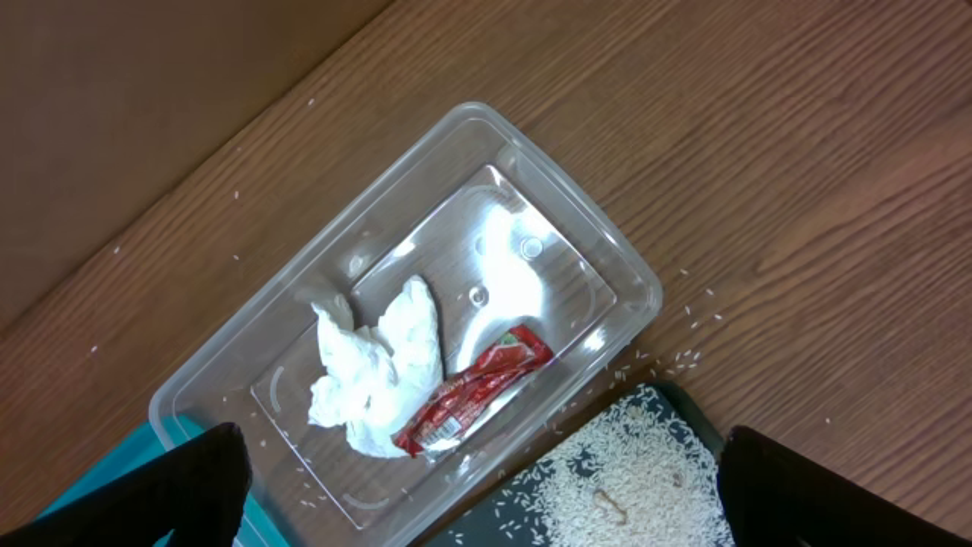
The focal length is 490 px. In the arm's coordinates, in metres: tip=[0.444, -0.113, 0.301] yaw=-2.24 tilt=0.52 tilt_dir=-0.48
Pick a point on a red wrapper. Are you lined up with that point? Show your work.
Red wrapper: at (518, 354)
Where the gripper would land: (524, 346)
Offset right in the picture ≈ -0.004 m
Offset up in the picture ≈ -0.007 m
Picture right, in the arm's axes = (cos(yaw), sin(yaw)) = (cos(-2.24), sin(-2.24)) = (-0.620, -0.784)
Picture up, in the arm's axes = (-sin(yaw), cos(yaw)) = (0.784, -0.620)
Move = offset right × picture right + offset up × picture up = -0.004 × (-0.620, -0.784) + (-0.007) × (0.784, -0.620) = (-0.003, 0.007) m
New position = tip + move = (0.444, -0.113) + (-0.003, 0.007) = (0.441, -0.106) m
Distance to move = √((-0.003)² + 0.007²) = 0.008 m
Lined up (within 0.02 m)? 0.008 < 0.02, so yes
